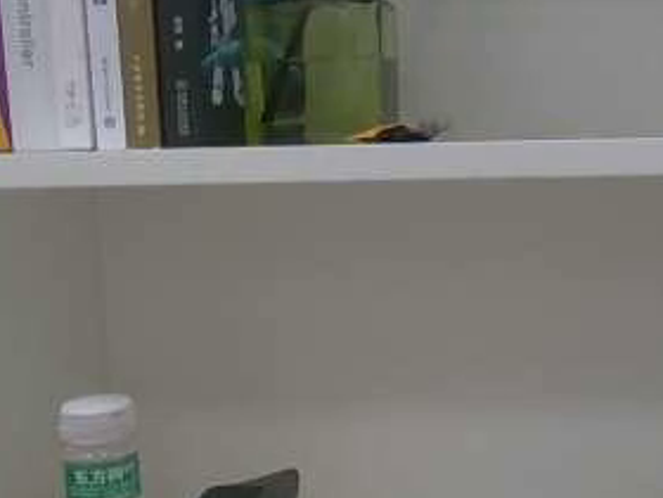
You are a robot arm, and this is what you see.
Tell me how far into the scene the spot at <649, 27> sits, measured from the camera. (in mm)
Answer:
Approximately 649 millimeters.
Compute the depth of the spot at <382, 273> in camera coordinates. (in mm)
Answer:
Depth: 713 millimeters.
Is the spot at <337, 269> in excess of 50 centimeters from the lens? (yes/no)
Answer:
Yes.
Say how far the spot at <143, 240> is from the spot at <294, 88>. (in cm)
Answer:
About 22.6 centimeters, straight-line.
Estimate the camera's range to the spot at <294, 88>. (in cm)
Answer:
58.6 centimeters.
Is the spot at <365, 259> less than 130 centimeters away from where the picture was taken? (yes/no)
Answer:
Yes.
